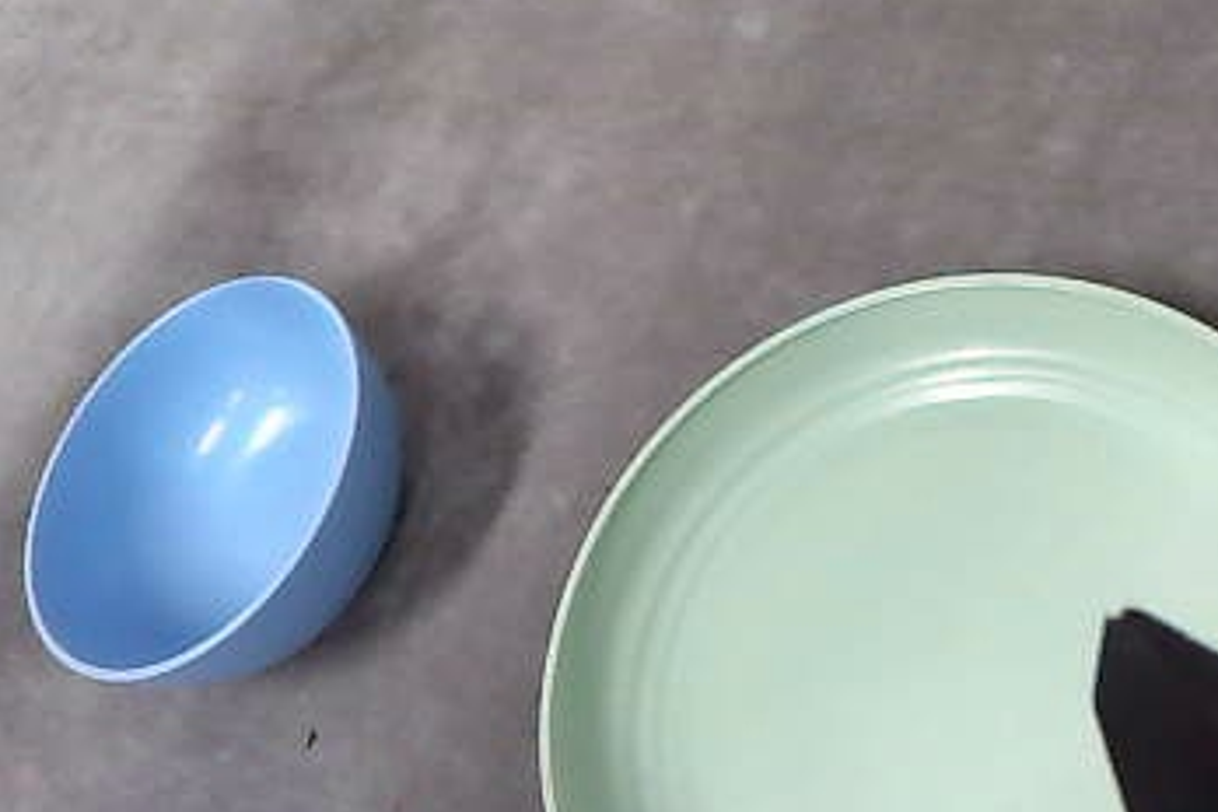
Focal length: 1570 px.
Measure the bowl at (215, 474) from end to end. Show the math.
Actual size ≈ 12.9 cm
Endpoints: (127, 680), (321, 292)
Size in pixels = √((321 - 127)² + (680 - 292)²) = 434 px
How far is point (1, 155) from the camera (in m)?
0.772
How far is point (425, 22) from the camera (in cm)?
63.1
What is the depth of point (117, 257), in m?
0.671
